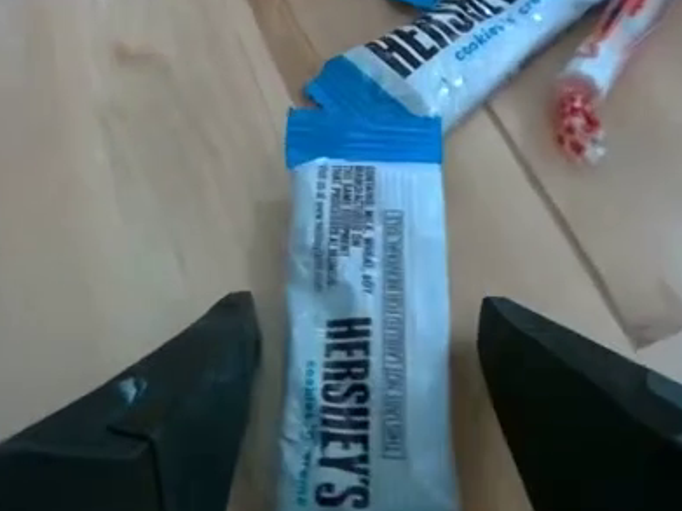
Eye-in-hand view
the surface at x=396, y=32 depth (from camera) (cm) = 13.0
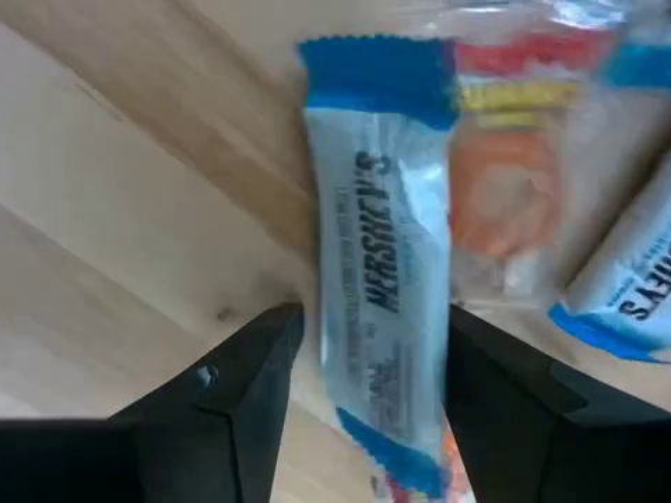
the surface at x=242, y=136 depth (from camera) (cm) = 8.6
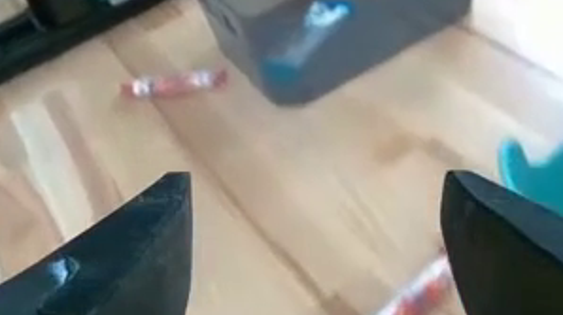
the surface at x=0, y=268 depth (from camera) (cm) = 38.0
